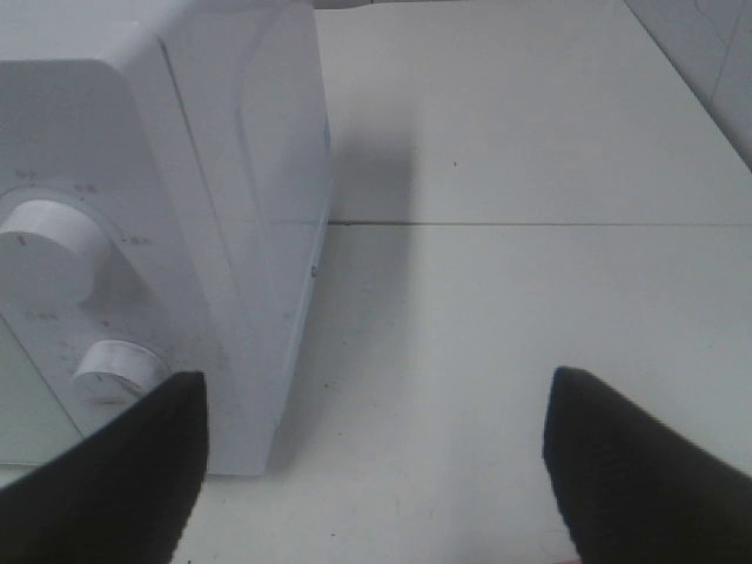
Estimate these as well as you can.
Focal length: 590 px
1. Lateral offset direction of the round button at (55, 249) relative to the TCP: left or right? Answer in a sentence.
Compared with the jaws, the round button at (55, 249) is off to the left.
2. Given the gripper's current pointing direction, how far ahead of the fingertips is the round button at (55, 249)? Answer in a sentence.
The along-axis distance from the fingertips to the round button at (55, 249) works out to 9.0 cm.
